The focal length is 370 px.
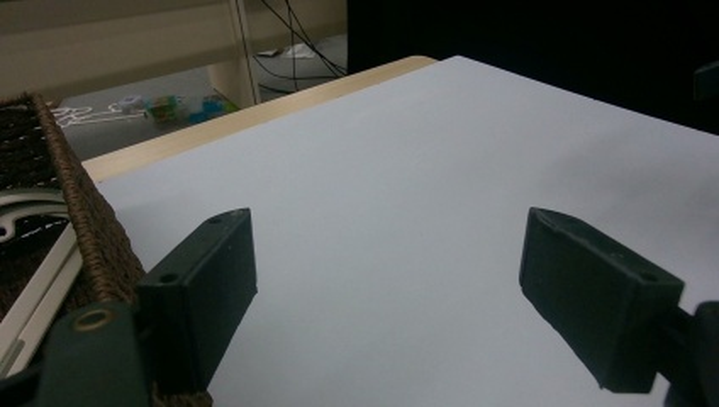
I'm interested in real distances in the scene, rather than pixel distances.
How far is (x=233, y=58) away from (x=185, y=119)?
1.305ft

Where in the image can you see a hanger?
(34, 212)

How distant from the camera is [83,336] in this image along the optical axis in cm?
5.6

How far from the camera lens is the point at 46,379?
4.8cm

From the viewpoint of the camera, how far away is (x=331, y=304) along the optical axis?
272 mm

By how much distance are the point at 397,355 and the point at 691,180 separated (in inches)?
14.45

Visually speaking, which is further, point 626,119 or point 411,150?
point 626,119

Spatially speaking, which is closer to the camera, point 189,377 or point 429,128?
point 189,377

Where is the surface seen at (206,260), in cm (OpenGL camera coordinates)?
(-3.1, -1.1, -7.3)

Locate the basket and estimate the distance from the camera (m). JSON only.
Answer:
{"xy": [83, 221], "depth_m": 0.167}

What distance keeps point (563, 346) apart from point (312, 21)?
162.1 centimetres

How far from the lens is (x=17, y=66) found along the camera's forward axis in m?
1.133

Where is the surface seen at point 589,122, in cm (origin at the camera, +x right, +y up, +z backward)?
(29.6, 10.4, -47.3)

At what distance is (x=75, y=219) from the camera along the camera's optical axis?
168mm

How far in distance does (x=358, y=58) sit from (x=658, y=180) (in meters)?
1.187

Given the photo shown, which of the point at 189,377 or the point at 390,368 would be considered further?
the point at 390,368

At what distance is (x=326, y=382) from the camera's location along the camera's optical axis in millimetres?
229

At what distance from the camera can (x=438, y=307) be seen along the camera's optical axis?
269 millimetres

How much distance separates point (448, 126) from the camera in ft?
1.536
